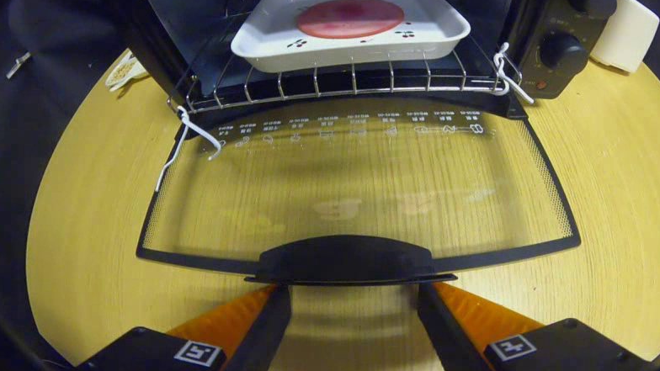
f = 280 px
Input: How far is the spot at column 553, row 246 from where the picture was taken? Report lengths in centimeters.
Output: Approximately 14.2 centimeters
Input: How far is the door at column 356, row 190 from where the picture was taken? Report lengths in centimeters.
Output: Approximately 19.0 centimeters
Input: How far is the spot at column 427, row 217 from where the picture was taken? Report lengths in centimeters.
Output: Approximately 17.3 centimeters
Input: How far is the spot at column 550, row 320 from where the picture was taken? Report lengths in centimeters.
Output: Approximately 12.0 centimeters
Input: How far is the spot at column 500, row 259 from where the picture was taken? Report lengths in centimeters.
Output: Approximately 15.0 centimeters
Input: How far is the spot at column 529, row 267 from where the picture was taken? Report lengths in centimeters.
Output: Approximately 14.2 centimeters
